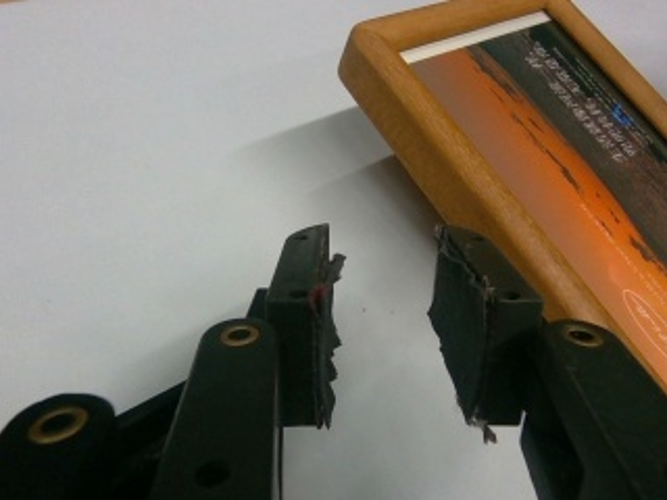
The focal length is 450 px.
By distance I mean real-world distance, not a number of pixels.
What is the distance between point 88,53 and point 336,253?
17.4 centimetres

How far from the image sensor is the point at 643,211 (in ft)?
0.526

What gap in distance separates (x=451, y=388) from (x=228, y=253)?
0.296 ft

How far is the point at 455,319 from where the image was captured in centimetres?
9.1

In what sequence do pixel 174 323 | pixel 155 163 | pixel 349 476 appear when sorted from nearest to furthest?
pixel 349 476 → pixel 174 323 → pixel 155 163

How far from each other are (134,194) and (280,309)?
4.97 inches

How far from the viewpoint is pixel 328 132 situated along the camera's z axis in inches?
8.49

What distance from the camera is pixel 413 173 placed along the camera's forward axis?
0.154 meters

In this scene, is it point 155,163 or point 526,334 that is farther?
point 155,163

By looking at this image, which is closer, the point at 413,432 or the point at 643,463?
the point at 643,463

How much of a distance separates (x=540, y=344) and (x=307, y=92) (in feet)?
0.635

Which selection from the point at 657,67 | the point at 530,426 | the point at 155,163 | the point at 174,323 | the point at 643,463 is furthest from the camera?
the point at 657,67

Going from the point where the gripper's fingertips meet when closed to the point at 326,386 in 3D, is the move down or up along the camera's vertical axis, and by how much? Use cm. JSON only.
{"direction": "down", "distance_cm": 1.8}

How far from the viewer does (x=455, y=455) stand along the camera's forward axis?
13.1cm

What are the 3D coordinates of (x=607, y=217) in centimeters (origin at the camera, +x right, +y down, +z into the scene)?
(9.5, -1.1, 15.4)

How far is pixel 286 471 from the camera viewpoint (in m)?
0.123

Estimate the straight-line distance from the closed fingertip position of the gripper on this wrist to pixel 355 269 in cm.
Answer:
5.5

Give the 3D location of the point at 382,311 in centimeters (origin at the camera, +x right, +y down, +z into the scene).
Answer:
(1.7, 2.1, 15.8)

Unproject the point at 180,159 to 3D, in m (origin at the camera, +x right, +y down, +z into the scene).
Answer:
(-0.065, -0.038, 0.193)

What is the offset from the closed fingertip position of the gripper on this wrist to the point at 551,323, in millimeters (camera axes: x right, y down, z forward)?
(25, 5, -39)

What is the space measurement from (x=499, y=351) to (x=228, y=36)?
0.805ft

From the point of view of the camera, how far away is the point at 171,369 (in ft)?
0.449

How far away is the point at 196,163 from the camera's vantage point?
0.631 ft

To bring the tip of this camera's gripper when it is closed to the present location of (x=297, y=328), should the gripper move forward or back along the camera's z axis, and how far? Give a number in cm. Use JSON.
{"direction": "back", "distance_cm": 3.6}

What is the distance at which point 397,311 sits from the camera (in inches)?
6.24

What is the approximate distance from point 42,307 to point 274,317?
0.349 ft

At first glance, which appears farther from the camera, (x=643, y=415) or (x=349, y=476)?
(x=349, y=476)
